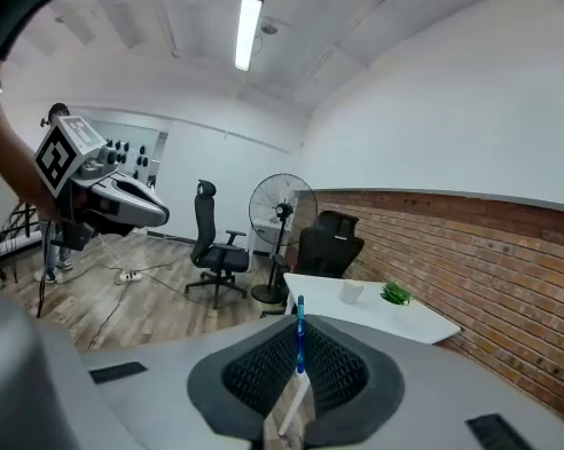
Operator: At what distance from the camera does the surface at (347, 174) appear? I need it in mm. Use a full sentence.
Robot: From the lens, the surface at (347, 174) is about 1673 mm away.
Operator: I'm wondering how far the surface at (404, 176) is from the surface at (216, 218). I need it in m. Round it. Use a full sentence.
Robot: A straight line from the surface at (216, 218) to the surface at (404, 176) would be 2.83 m long.
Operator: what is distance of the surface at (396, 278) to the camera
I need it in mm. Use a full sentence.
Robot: The surface at (396, 278) appears at a camera distance of 1048 mm.
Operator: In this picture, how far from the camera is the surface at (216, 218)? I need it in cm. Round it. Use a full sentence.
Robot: The estimated depth of the surface at (216, 218) from the camera is 300 cm.
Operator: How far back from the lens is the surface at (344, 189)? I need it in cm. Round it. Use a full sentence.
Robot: The surface at (344, 189) is at a depth of 171 cm.
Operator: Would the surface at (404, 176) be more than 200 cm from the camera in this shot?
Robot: no
